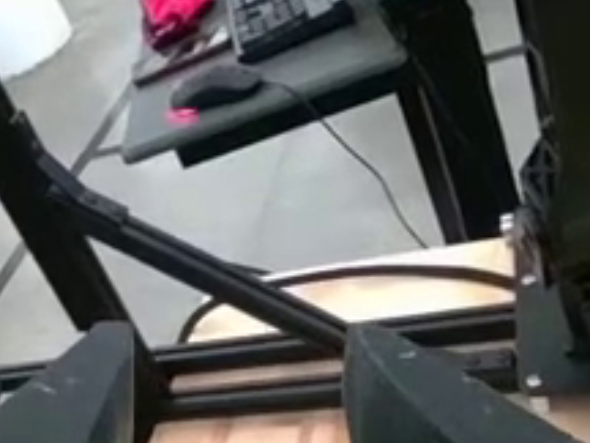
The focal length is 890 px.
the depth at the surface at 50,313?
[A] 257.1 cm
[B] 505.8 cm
A

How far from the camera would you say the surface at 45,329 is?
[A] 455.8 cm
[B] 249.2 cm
B

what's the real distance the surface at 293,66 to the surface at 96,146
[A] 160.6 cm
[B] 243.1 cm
B

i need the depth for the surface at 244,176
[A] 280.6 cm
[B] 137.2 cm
A

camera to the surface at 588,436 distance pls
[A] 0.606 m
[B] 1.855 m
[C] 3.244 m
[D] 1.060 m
A

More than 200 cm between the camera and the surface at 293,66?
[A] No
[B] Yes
A

